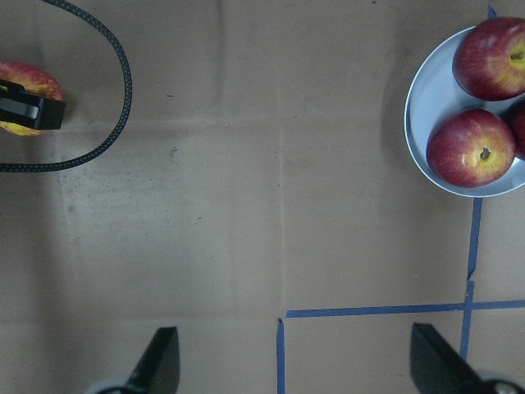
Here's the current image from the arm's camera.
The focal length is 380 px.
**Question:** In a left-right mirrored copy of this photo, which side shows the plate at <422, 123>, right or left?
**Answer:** left

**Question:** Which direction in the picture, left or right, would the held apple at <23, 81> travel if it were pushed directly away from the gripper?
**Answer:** left

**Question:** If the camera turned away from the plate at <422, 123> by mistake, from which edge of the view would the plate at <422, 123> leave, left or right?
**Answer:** right

